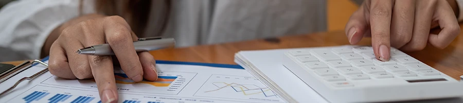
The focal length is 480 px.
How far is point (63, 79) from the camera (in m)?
0.585
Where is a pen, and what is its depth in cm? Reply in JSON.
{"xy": [136, 44], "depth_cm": 61.9}
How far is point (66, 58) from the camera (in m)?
0.594
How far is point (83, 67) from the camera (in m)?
0.570
